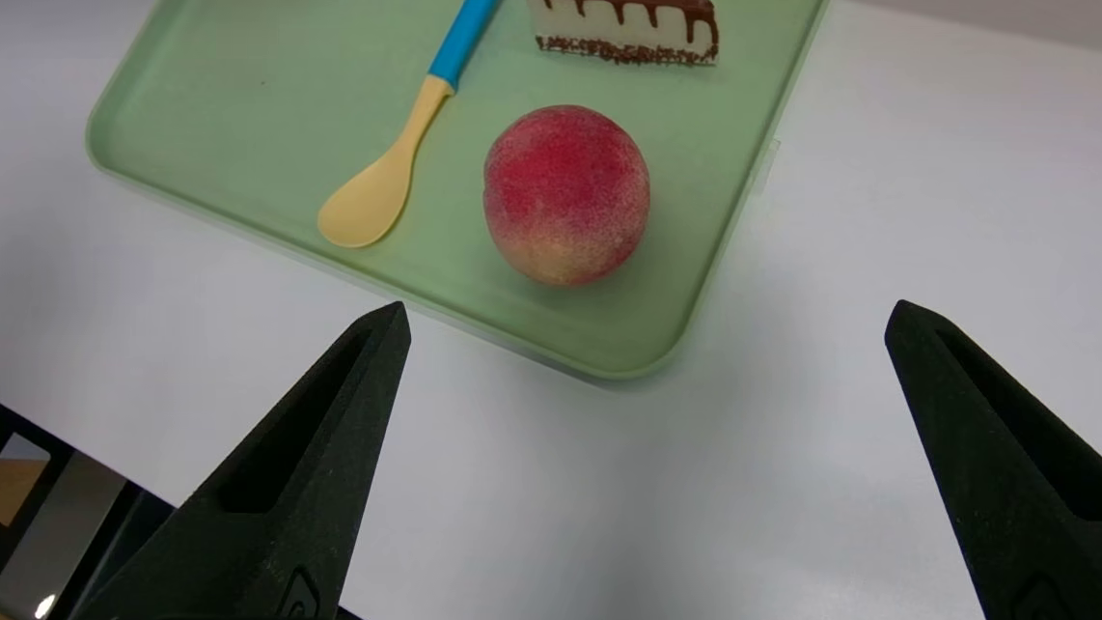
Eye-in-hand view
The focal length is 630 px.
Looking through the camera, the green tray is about 14 in away.
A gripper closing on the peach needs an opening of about 3 in.
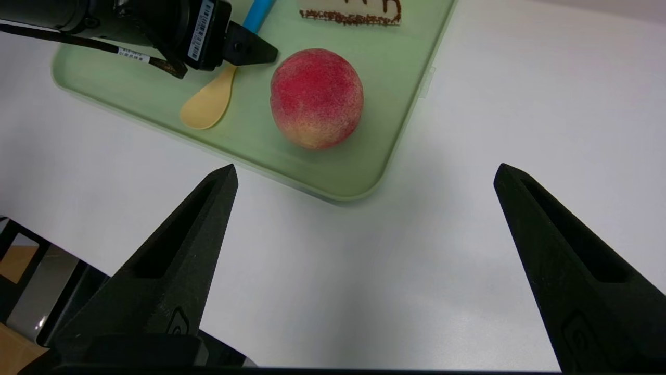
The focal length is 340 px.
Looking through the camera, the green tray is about 12 in away.
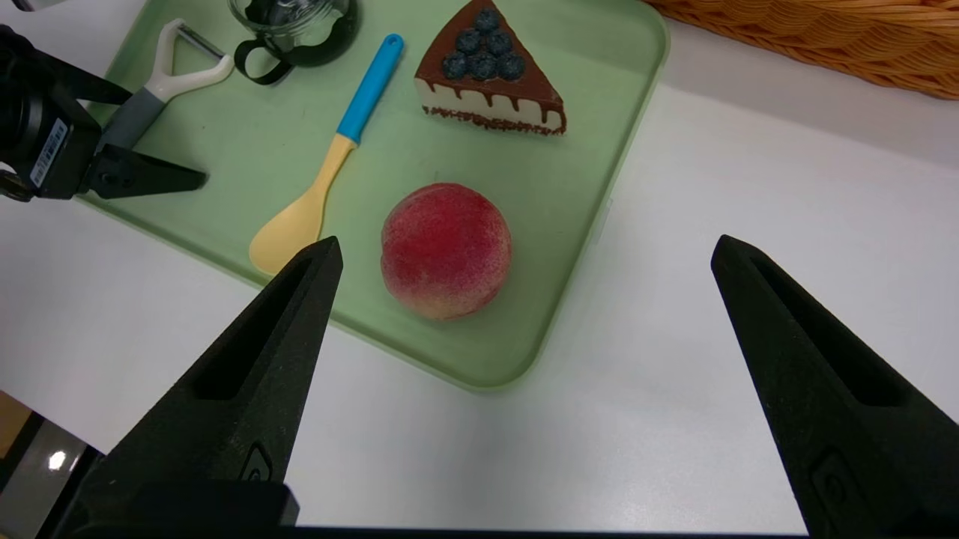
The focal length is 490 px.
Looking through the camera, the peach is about 9 in away.
